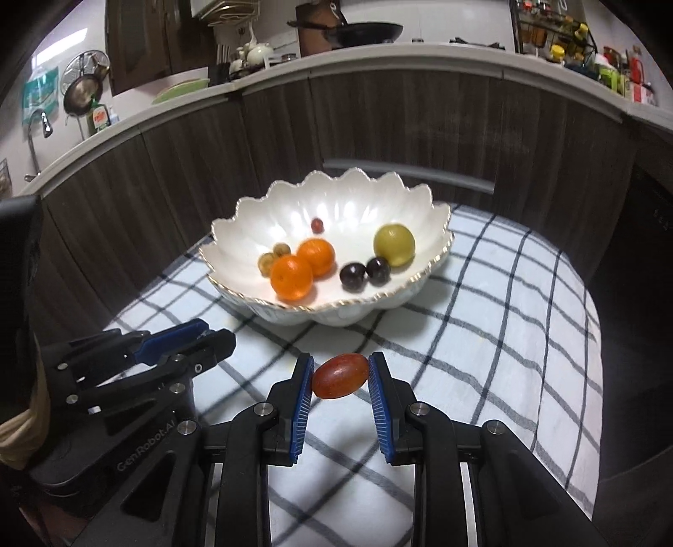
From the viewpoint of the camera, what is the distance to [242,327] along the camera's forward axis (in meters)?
0.261

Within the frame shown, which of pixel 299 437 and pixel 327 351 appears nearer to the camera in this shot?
pixel 299 437

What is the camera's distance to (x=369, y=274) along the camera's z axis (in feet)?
0.884

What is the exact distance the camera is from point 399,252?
0.265m

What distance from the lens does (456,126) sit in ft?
1.765

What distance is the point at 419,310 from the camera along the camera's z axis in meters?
0.250

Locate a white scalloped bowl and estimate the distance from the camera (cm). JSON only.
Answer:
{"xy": [260, 219], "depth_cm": 35.2}

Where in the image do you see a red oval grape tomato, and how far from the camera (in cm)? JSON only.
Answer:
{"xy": [340, 375], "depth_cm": 10.9}

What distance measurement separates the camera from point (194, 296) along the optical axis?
0.992ft

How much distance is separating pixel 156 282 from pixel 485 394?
44.5 centimetres

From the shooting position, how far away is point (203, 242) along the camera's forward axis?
1.277 ft

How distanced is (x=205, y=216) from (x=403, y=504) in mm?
1072

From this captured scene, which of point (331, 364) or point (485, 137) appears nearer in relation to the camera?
point (331, 364)

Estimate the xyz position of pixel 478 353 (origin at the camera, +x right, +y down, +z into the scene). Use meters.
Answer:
(0.122, 0.055, 0.202)

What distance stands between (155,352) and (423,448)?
15.0 cm

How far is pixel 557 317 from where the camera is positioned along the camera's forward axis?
204 mm

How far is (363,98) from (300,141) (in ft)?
1.004

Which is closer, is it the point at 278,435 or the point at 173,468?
the point at 173,468

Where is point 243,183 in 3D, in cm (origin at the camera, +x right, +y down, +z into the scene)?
(-42.2, -47.2, 101.1)
